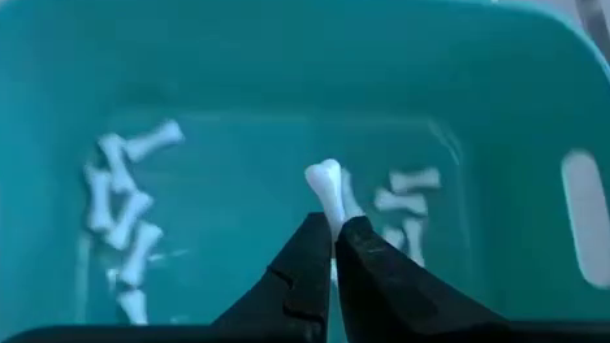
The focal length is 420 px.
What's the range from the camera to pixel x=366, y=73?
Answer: Somewhere near 0.179 m.
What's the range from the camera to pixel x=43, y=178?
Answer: Somewhere near 0.149 m.
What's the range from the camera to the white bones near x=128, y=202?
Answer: Somewhere near 0.174 m.
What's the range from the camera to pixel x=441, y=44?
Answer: Somewhere near 0.161 m.
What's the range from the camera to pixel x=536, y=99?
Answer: Somewhere near 0.166 m.
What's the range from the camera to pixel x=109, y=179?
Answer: Somewhere near 0.174 m.
